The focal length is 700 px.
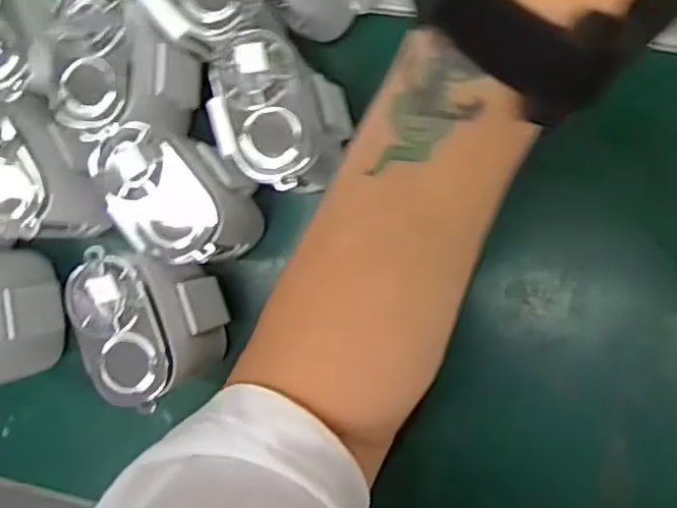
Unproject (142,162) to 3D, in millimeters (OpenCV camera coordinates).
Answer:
(-87, -41, 311)

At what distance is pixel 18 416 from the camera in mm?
440

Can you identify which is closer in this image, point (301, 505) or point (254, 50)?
point (301, 505)

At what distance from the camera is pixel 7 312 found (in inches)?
13.87

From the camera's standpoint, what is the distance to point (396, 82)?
0.720 ft

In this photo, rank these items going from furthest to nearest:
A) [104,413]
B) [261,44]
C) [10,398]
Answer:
[104,413] → [10,398] → [261,44]

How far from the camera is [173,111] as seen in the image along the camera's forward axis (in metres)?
0.377

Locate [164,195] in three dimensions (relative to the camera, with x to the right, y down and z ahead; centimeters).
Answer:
(-7.8, -2.6, 31.5)

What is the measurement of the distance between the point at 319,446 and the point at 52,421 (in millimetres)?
261

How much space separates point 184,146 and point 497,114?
0.564 ft

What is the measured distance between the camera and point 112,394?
31.3cm

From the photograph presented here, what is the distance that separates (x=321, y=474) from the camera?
271 millimetres

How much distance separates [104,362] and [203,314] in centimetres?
5.2

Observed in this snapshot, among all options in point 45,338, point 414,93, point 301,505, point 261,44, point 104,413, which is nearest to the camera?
point 414,93

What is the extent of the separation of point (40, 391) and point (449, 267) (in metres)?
0.302

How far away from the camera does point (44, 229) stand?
0.337 m

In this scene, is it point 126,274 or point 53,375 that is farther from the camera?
point 53,375

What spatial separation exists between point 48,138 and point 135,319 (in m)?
0.103

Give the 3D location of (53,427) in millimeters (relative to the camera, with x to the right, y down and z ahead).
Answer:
(-185, 112, 470)

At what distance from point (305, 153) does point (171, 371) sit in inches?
4.51

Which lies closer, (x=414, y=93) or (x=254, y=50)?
(x=414, y=93)

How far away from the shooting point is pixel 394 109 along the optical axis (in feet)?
0.727

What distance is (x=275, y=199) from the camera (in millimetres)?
385
